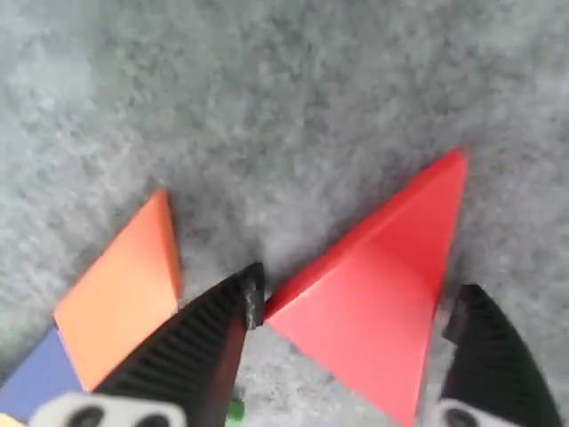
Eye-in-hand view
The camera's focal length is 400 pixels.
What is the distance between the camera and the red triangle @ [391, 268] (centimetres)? 11 centimetres
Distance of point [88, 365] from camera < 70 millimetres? no
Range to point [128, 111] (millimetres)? 95 millimetres
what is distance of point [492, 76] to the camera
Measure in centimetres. 9 centimetres
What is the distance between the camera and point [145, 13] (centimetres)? 8 centimetres
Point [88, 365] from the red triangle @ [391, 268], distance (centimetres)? 10 centimetres
